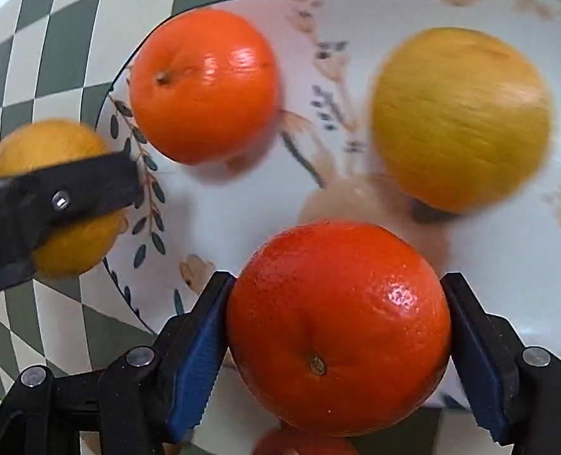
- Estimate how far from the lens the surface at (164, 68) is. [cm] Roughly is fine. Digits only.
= 12
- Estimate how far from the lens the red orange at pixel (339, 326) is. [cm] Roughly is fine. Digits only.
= 8
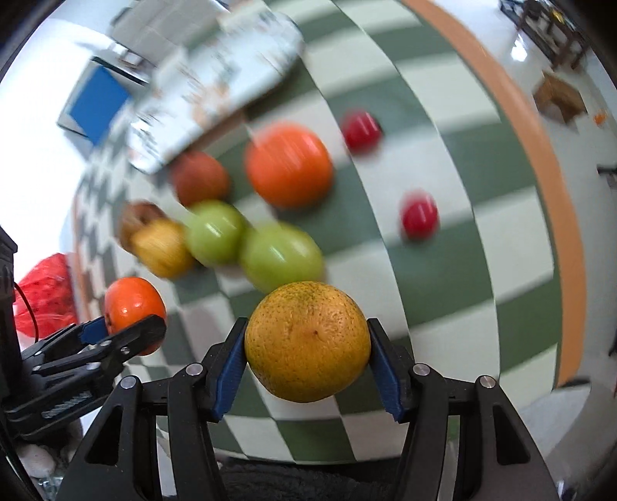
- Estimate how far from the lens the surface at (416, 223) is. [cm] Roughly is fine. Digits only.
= 15
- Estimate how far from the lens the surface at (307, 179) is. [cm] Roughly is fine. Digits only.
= 16
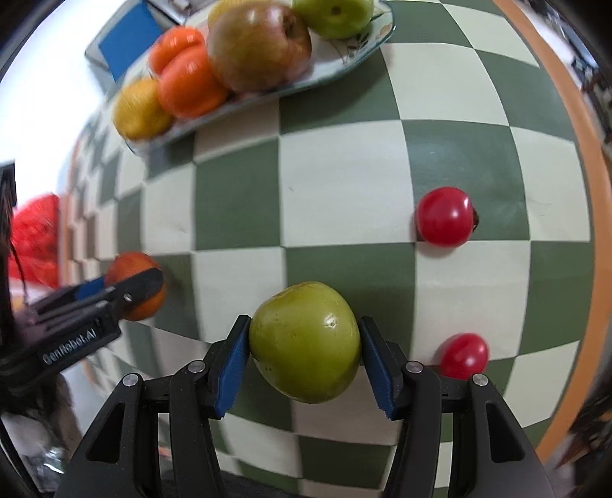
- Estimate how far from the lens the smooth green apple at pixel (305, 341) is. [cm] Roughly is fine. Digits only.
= 9
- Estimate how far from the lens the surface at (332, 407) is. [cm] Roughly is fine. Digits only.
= 13
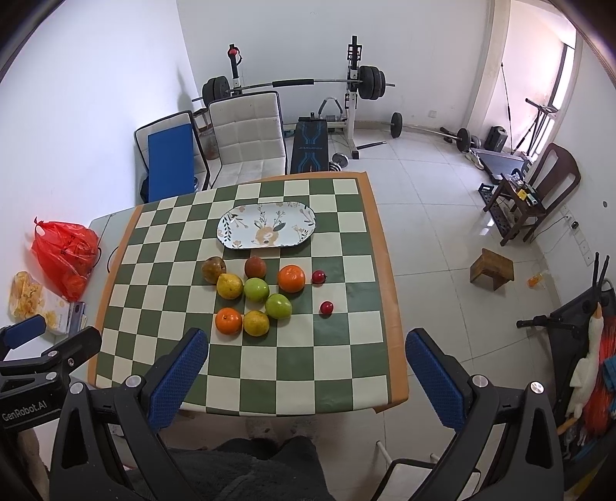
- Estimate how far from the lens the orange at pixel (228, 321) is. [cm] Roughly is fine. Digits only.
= 48
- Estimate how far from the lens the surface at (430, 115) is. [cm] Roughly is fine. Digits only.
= 202
